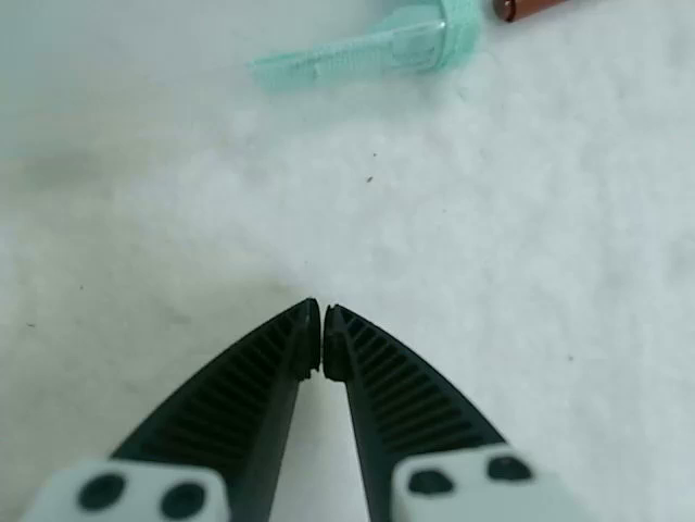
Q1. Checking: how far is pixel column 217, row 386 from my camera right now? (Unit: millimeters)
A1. Its depth is about 100 mm.

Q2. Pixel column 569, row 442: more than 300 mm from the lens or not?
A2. No.

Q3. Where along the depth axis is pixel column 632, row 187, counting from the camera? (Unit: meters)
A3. Close to 0.163 m.

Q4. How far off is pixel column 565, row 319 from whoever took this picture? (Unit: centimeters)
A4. It's 15.8 cm away.

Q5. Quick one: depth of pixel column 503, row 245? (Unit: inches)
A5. 6.3 in, roughly.

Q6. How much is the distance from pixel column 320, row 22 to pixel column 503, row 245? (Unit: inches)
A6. Looks like 3.9 in.

